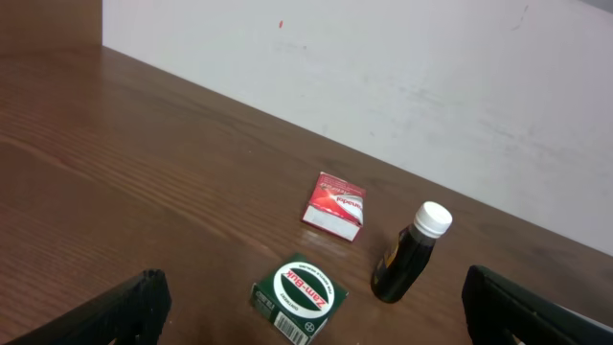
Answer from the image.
Which way should the gripper drift, right or left, to steer clear of the dark bottle seen at (x=403, y=263)?
left
If I nudge the dark bottle seen at (x=403, y=263) horizontally to increase its separation from the gripper, does it move right or left?
right
Of the right or left border of the picture, which does the white cap seen at (x=433, y=216) sit nearer to?
right
If I tell the robot to shift its gripper leftward in the camera frame, will that help it reach the white cap seen at (x=433, y=216)?
no
